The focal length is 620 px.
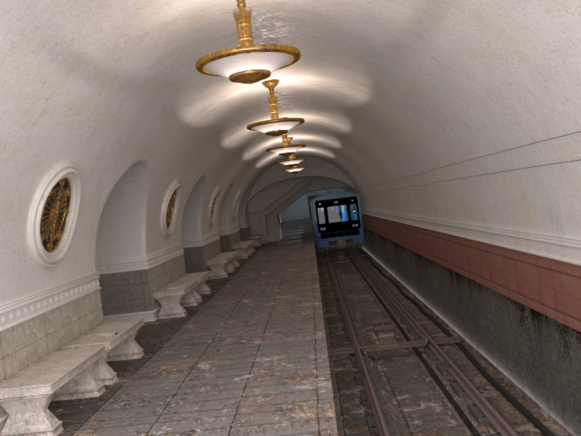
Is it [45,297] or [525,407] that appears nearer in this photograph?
[45,297]

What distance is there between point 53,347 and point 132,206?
4576 millimetres

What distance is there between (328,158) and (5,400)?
2247 centimetres

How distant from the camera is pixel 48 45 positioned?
5.15 meters

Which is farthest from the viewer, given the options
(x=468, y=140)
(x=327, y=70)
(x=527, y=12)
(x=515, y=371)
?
(x=327, y=70)

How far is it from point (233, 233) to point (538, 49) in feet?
66.6

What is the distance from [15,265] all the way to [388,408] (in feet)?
16.7

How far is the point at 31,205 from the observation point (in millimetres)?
6565

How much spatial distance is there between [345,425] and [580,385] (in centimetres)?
285

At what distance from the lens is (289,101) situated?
13.1 metres

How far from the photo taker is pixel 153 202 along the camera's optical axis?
38.8 ft

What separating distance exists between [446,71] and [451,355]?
5547 mm

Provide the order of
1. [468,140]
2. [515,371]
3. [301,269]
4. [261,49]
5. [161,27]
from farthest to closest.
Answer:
[301,269] → [515,371] → [468,140] → [161,27] → [261,49]

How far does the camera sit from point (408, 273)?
1792cm

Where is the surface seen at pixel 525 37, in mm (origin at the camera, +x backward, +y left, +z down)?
(-4967, -1849, -1426)

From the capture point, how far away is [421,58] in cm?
716

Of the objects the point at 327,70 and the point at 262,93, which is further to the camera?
the point at 262,93

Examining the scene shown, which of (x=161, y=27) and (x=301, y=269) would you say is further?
(x=301, y=269)

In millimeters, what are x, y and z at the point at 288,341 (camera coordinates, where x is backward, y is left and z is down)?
(-8554, 31, 1688)

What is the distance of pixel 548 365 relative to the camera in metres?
7.49

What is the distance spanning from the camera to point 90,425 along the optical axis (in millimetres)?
5907

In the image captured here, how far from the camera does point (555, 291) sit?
22.0ft

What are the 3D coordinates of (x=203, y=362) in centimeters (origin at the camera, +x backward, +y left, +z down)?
(-789, 111, 183)
